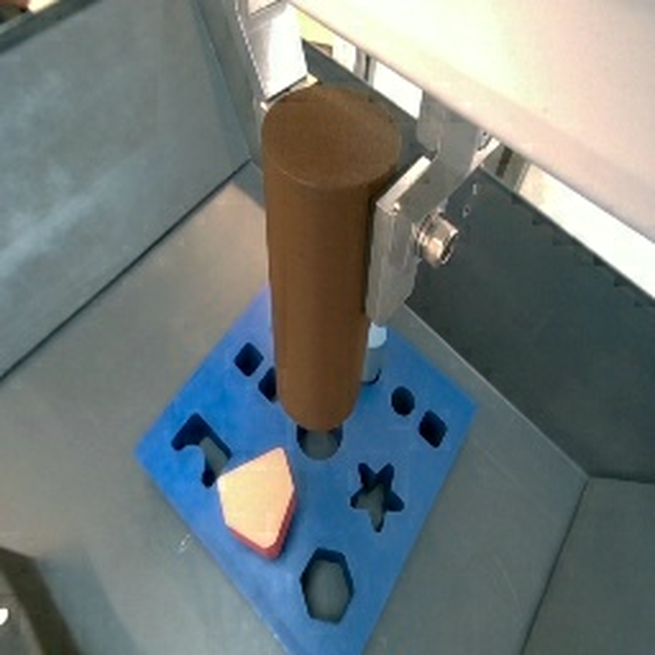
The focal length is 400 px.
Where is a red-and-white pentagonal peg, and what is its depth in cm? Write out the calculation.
Position in the image: (257, 497)
Endpoints: (223, 515), (295, 497)
Apparent size = √((295 − 223)² + (515 − 497)²) = 74 px
True size ≈ 5.3 cm
Depth = focal length × true size ÷ apparent size = 400 × 5.3 ÷ 74 = 28.6 cm
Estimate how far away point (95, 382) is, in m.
0.44
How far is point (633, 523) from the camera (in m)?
0.35
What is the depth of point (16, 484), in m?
0.39
